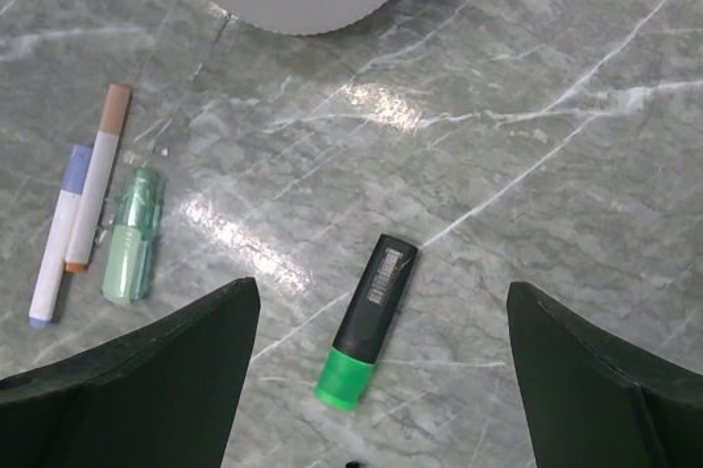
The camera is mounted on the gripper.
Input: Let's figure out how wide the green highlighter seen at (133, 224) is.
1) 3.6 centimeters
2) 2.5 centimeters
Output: 2
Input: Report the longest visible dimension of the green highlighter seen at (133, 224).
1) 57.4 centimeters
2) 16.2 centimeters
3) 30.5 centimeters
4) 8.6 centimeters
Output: 4
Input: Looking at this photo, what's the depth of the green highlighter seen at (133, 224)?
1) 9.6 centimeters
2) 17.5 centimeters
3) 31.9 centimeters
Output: 3
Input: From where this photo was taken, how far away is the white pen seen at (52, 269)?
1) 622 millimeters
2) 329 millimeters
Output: 2
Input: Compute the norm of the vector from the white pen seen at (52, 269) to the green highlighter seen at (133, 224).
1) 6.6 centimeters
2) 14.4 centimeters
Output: 1
